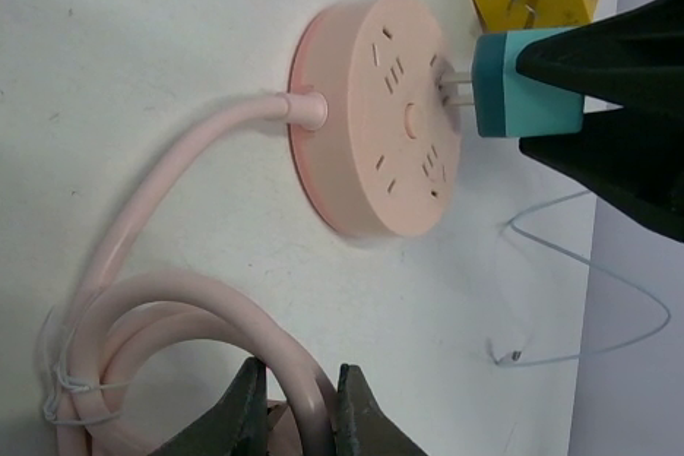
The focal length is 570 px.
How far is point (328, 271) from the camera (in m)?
0.253
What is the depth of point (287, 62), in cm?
21.9
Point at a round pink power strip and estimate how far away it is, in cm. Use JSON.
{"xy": [376, 170], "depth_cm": 22.6}
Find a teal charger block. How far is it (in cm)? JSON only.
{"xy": [516, 105], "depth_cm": 23.9}
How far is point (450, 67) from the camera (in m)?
0.270
